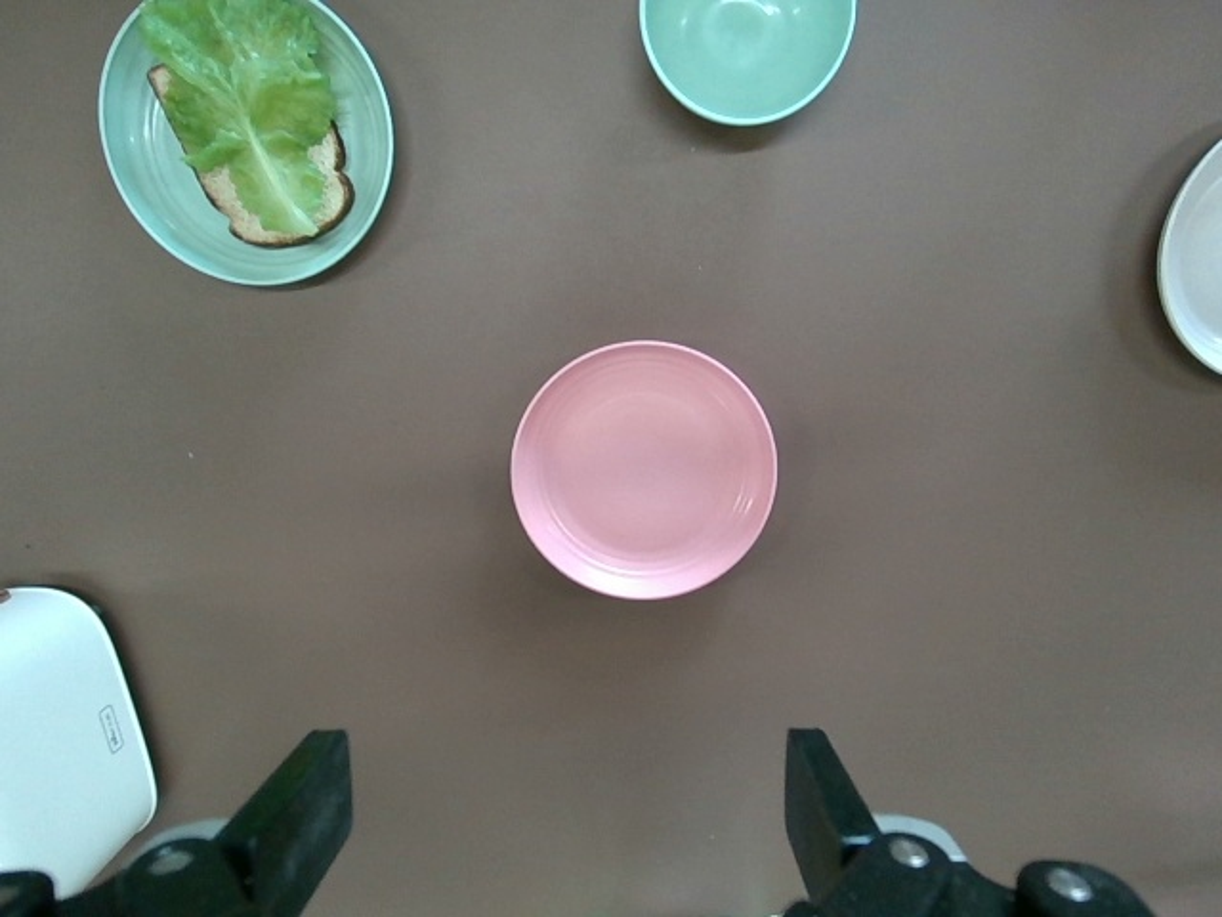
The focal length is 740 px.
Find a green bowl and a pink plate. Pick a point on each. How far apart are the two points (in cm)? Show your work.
Green bowl: pixel (745, 62), depth ≈ 49.8 cm
Pink plate: pixel (642, 469), depth ≈ 57.0 cm
Difference in the image plane ≈ 28.4 cm
Depth difference = 57.0 - 49.8 = 7.2 cm
Distance = √(difference in the image plane² + depth difference²) = √(28.4² + 7.2²) = 29.3 cm
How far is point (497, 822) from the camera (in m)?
0.643
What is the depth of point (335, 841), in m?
0.143
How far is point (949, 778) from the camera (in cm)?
62.8
